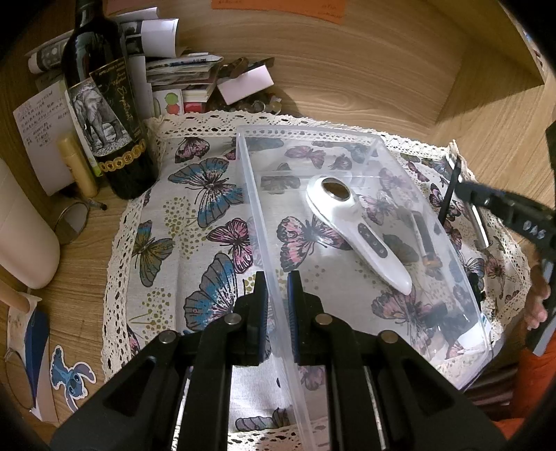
The distance from the camera to the butterfly-print cloth at pixel (195, 215) is 20.4 cm.
Between the point at (337, 140) and the point at (233, 296), the one that lies farther from the camera is the point at (337, 140).
Checking the point at (204, 317) against the point at (270, 394), the one with less depth is the point at (270, 394).
For the point at (414, 342) versus the point at (298, 112), closer to the camera is the point at (414, 342).
The range from the camera to the point at (216, 254) is 18.3 cm.
The point at (233, 296) and the butterfly-print cloth at pixel (195, 215) sit about 9.2 cm from each other.
Between the point at (216, 254) and the point at (337, 140), the distance is 16.5 cm.
In the real scene, the point at (204, 317) and the point at (298, 112) are separated by 36.3 cm, point to point.
